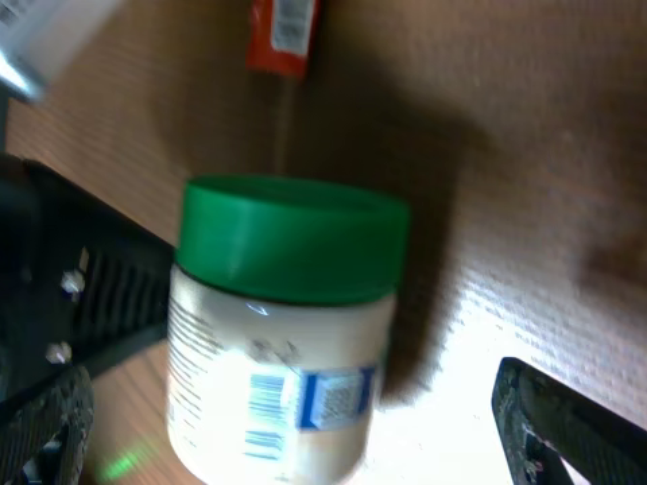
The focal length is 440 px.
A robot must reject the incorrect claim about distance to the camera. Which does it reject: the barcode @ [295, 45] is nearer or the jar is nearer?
the barcode is nearer
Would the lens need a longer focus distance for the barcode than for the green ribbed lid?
yes
